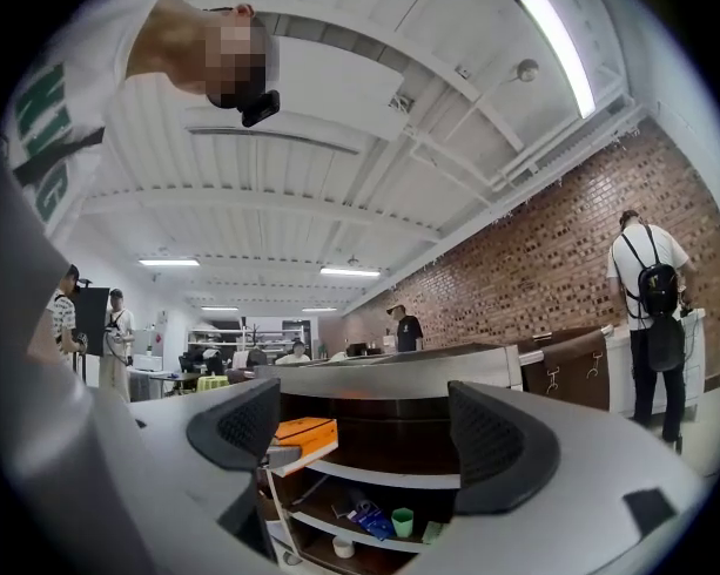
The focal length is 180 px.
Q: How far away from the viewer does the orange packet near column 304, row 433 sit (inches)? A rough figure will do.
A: 11 inches
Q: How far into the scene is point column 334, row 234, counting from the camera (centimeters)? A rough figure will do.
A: 285 centimeters
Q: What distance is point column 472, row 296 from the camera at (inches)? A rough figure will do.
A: 93 inches
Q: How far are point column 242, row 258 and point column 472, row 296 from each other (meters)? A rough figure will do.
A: 4.12 meters
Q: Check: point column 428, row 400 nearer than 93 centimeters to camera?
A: yes
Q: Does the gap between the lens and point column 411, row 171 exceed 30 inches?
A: yes
